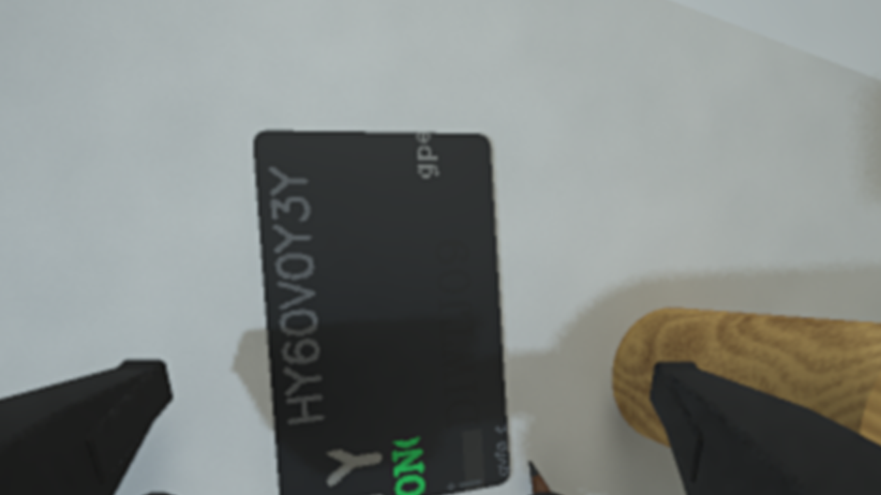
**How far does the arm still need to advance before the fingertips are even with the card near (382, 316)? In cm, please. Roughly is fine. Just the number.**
3

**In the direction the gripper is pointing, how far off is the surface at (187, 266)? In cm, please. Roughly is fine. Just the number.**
2

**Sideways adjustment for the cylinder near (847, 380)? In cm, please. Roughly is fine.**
right: 7

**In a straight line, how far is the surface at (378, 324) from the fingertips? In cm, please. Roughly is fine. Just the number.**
3

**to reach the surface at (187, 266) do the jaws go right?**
no

